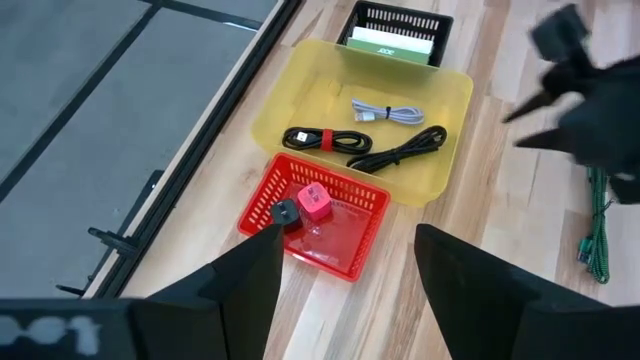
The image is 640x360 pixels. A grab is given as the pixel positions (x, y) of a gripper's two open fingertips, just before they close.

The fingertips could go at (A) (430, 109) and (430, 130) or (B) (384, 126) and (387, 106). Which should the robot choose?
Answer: B

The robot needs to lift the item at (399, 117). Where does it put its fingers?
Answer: [[377, 104], [377, 130]]

